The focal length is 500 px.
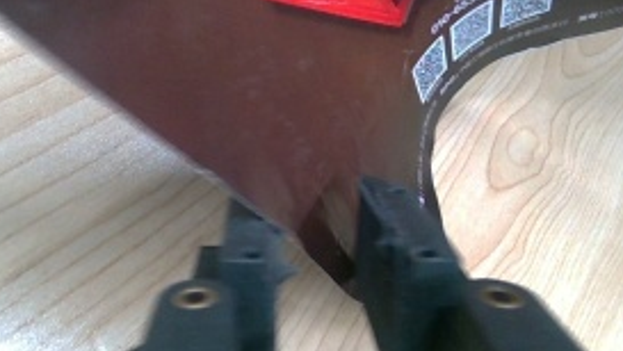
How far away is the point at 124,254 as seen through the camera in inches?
4.79

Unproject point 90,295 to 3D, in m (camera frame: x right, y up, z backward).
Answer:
(-0.053, -0.029, -0.114)

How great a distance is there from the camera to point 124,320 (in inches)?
4.48

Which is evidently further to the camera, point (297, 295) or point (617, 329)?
point (617, 329)

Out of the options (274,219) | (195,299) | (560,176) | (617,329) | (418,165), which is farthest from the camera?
(560,176)

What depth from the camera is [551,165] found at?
208mm

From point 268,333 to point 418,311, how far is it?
0.076ft

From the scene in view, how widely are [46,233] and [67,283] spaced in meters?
0.01

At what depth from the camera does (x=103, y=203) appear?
126mm

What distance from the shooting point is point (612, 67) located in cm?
27.2

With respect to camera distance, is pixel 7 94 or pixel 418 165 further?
pixel 418 165

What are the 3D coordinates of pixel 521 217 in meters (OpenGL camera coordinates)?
(0.075, -0.015, -0.186)

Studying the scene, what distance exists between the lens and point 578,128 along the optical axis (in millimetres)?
230

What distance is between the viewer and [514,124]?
0.700 feet

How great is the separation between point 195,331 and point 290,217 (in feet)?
0.12

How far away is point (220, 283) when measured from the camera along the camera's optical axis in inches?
2.87

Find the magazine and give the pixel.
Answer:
(217, 67)

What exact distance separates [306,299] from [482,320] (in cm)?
7.4
